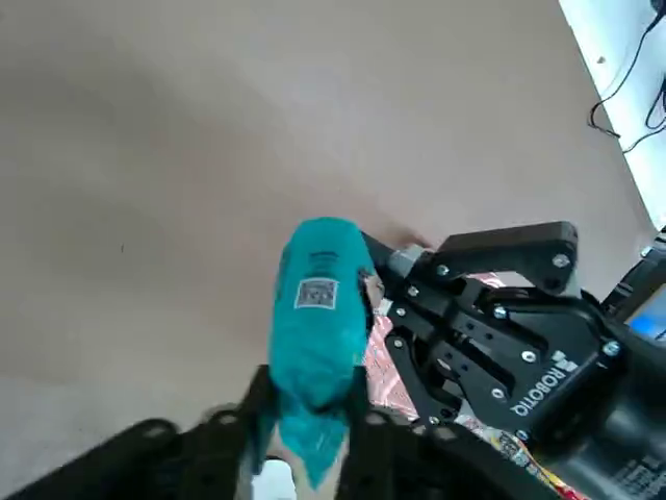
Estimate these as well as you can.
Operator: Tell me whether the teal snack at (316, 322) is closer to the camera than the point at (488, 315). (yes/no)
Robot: Yes.
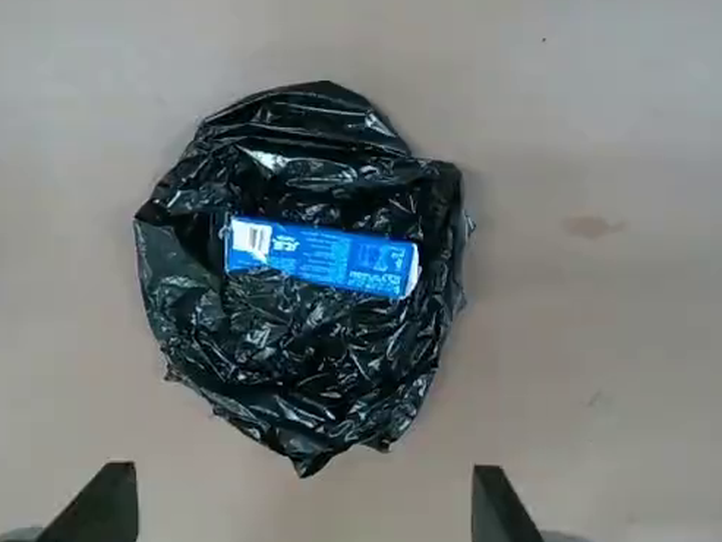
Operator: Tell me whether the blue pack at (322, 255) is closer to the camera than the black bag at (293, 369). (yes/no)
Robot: Yes.
